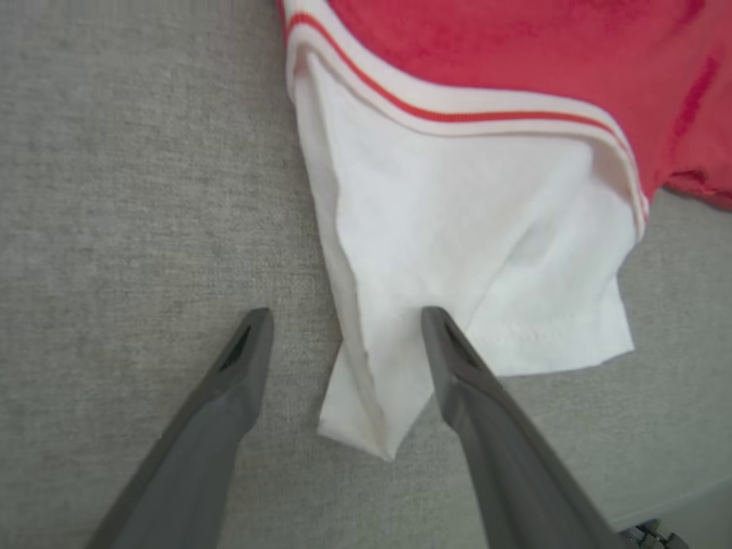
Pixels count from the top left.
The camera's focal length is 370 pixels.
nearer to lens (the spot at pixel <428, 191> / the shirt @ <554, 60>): The spot at pixel <428, 191>.
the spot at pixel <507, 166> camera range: 12.7 centimetres.
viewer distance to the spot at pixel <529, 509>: 5.4 centimetres.
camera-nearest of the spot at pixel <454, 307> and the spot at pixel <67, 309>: The spot at pixel <67, 309>.
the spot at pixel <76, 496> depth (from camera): 8.5 centimetres.
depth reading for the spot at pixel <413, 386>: 11.0 centimetres.
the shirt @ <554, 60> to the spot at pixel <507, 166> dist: 5.1 centimetres.
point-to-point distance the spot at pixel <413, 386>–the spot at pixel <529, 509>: 5.6 centimetres.
